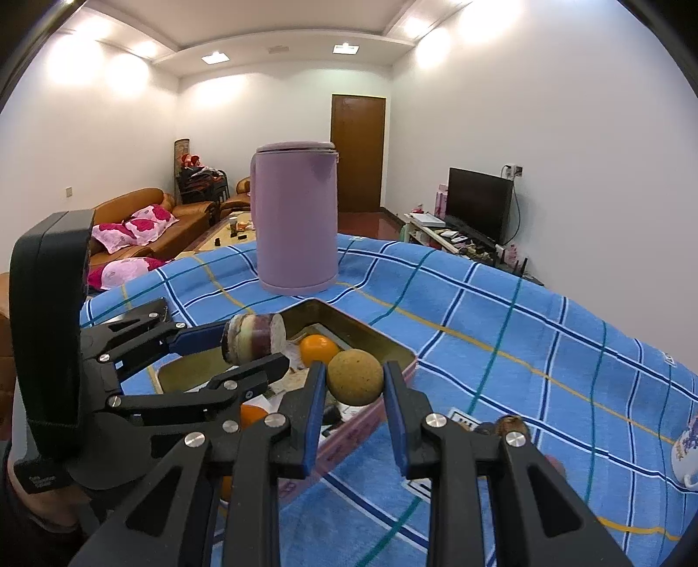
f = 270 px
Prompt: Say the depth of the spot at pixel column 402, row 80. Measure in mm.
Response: Around 2894 millimetres

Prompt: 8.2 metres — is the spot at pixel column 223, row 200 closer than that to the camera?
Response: Yes

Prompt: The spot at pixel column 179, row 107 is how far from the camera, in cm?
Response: Around 285.7 centimetres

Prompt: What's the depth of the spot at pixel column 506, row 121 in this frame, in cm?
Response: Around 135.6 centimetres

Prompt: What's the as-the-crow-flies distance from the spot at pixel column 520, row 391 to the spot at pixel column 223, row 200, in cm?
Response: Around 423.8 centimetres

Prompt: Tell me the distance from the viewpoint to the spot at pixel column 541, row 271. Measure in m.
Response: Around 1.323 metres

